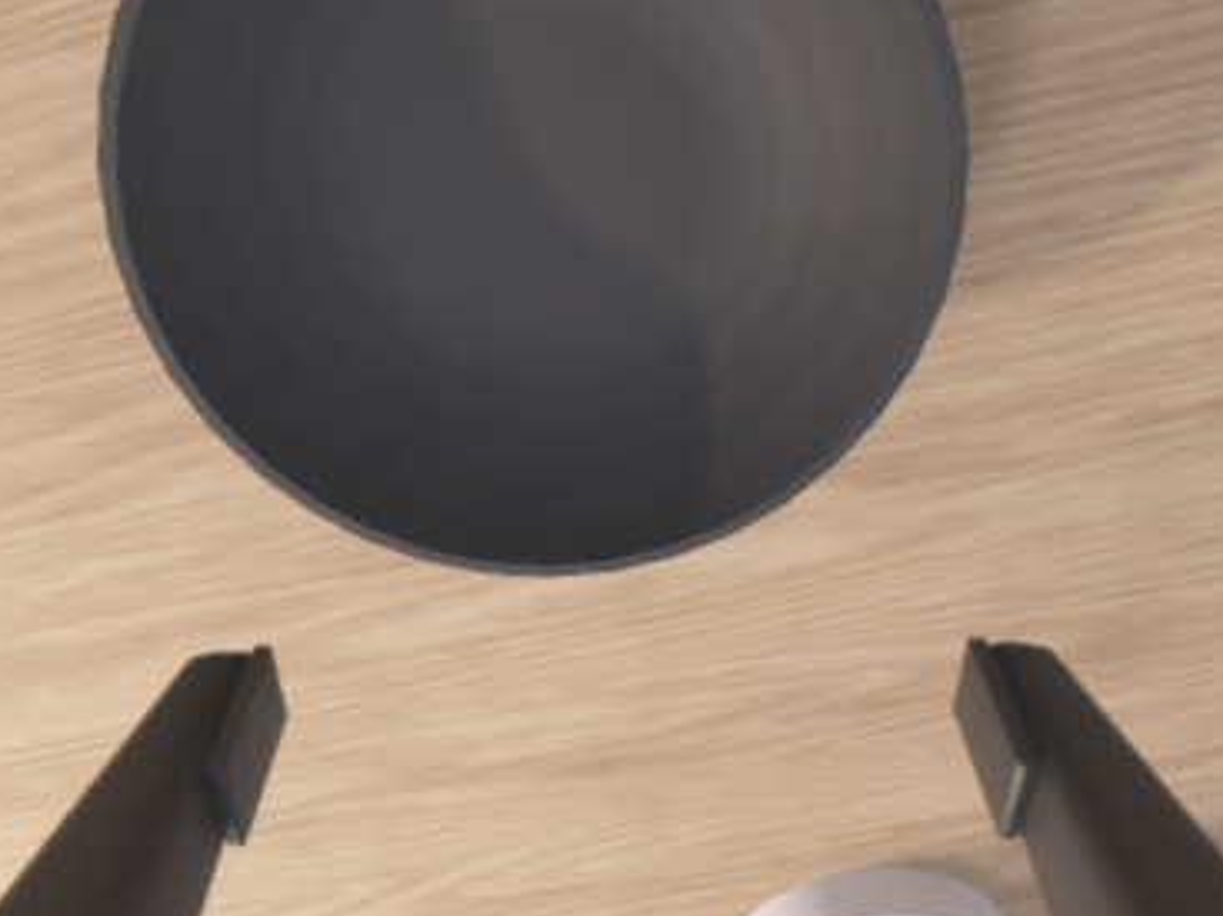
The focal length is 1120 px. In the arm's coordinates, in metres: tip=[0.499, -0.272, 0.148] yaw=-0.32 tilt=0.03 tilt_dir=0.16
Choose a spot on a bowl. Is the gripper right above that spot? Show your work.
Bowl: pixel (531, 148)
Spot straight below the gripper: (596, 208)
Offset right in the image: about -0.013 m
Offset up in the image: about 0.013 m
Image right, in the arm's axes = (cos(yaw), sin(yaw)) = (cos(-0.32), sin(-0.32)) = (0.949, -0.315)
Image up, in the arm's axes = (-sin(yaw), cos(yaw)) = (0.315, 0.949)
Move = offset right * image right + offset up * image up = -0.013 * (0.949, -0.315) + 0.013 * (0.315, 0.949) = (-0.008, 0.016) m
New position = tip + move = (0.499, -0.272) + (-0.008, 0.016) = (0.491, -0.256) m
Distance to move = sqrt((-0.008)^2 + 0.016^2) = 0.018 m
Lined up (within 0.02 m)? 0.018 < 0.02, so yes
